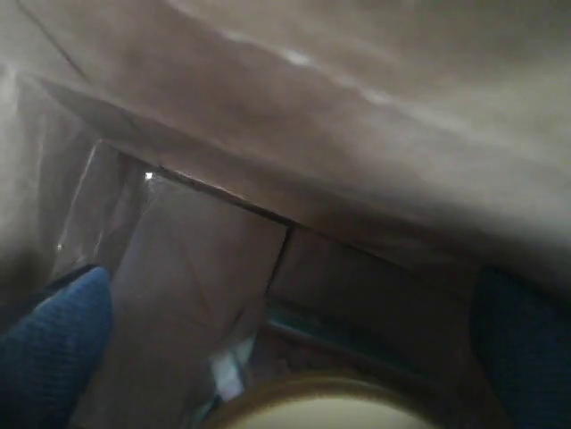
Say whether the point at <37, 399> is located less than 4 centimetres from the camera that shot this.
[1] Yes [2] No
[2]
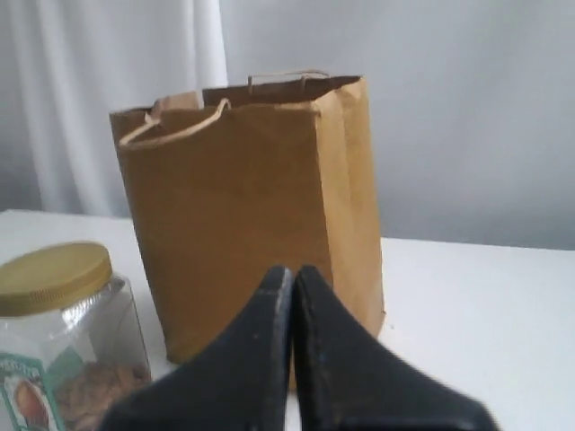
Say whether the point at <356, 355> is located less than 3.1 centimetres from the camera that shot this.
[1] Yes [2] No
[2]
